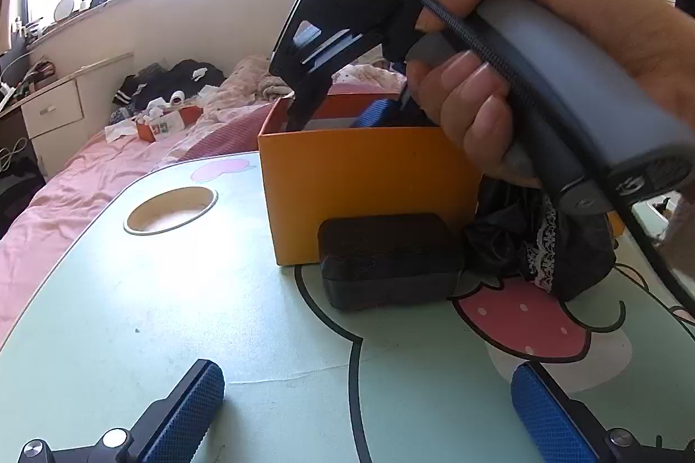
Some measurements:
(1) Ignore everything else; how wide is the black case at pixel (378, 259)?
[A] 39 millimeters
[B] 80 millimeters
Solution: A
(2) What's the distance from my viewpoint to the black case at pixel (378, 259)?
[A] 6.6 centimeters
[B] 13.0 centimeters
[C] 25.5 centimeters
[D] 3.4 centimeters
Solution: B
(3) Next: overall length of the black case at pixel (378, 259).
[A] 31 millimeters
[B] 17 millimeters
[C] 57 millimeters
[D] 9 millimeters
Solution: C
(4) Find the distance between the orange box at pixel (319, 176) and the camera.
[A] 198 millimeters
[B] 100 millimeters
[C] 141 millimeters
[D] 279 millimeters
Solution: C
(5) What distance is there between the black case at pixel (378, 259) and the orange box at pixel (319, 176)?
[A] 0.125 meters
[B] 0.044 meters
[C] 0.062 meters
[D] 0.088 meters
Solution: B
